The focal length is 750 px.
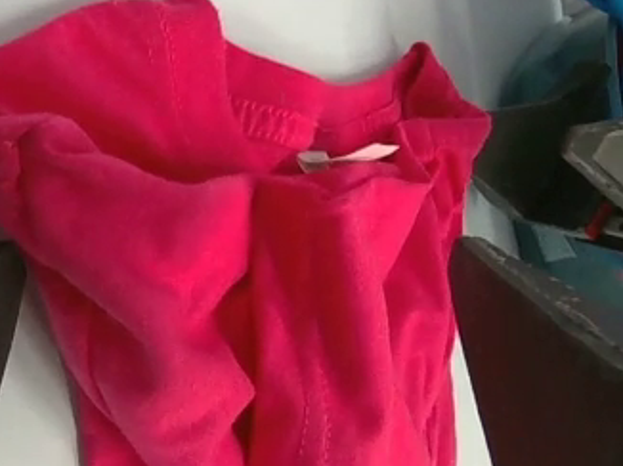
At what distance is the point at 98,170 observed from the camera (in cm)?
14.3

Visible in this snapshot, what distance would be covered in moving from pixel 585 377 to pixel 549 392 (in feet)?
0.041

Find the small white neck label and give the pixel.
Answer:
(381, 151)

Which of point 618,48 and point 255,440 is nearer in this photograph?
point 255,440

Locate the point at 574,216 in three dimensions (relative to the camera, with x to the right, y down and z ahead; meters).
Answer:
(0.133, -0.009, 0.395)

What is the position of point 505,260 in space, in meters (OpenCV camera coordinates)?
(0.032, 0.004, 0.131)

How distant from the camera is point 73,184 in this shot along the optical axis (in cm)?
14.2

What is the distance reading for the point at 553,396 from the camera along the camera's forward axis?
10.8 centimetres

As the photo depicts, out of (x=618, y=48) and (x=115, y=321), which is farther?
(x=618, y=48)

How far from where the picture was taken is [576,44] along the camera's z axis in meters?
0.484

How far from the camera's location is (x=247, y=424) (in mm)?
184

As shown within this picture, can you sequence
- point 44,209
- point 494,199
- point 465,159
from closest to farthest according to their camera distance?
point 44,209 → point 465,159 → point 494,199

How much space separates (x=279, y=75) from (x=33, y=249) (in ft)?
0.365

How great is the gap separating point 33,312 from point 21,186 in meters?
0.035

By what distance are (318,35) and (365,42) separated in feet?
0.140

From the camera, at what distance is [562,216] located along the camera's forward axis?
1.315ft

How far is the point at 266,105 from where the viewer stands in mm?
223

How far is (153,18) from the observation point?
0.175 meters
